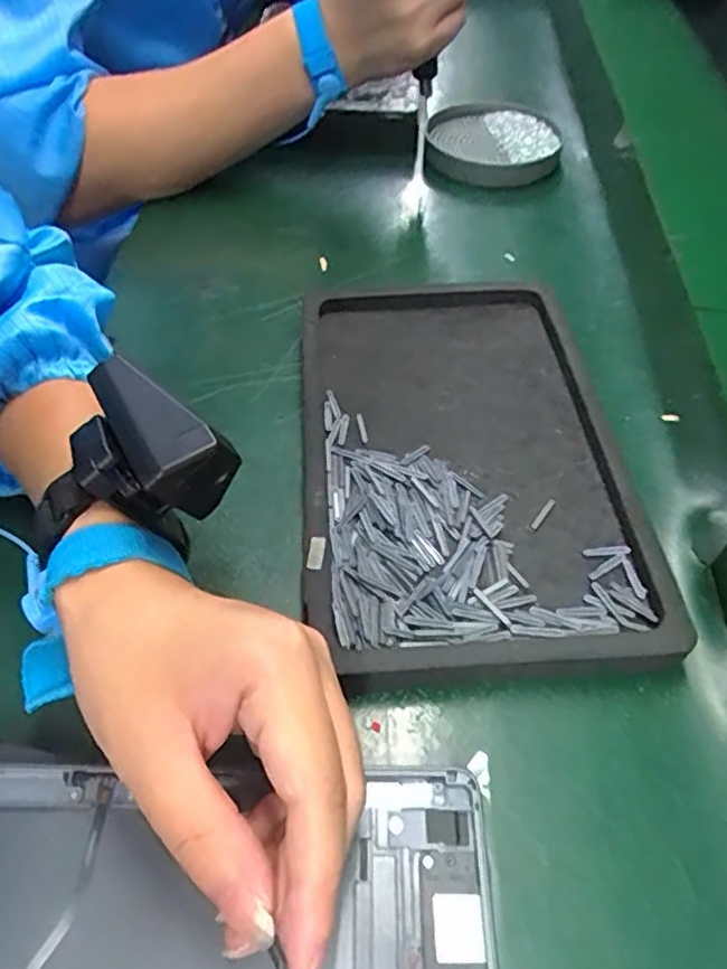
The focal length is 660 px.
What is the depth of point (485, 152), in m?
0.534
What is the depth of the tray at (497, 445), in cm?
33.6
